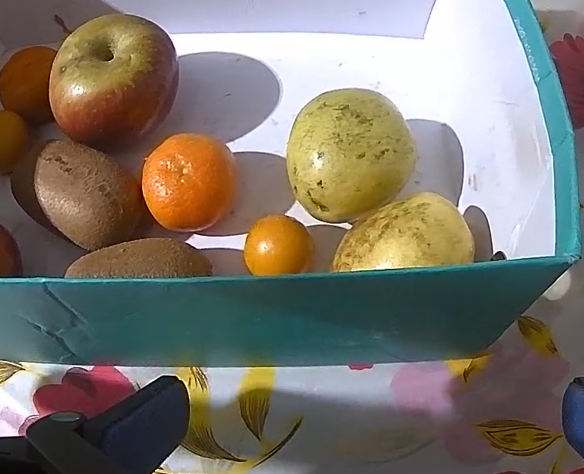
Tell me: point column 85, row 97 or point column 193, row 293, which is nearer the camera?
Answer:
Point column 193, row 293.
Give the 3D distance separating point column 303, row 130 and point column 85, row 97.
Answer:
10.4 centimeters.
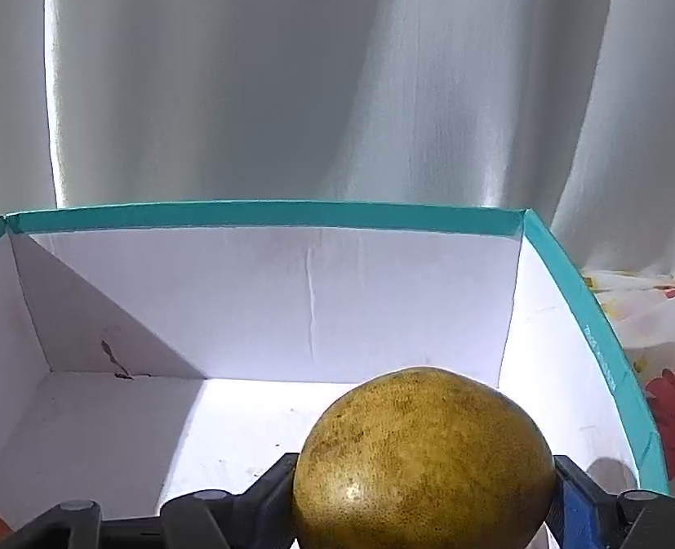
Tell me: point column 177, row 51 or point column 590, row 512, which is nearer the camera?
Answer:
Point column 590, row 512.
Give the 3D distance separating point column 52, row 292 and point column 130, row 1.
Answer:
17.2 centimeters.
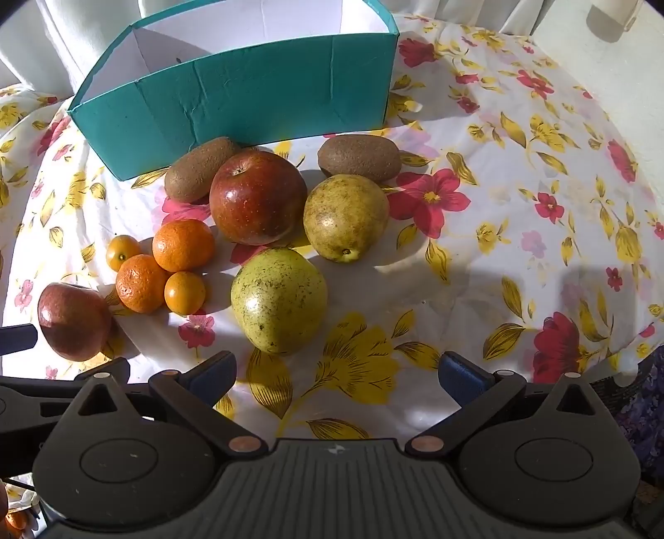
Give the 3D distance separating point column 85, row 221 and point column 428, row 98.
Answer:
39.3 centimeters.
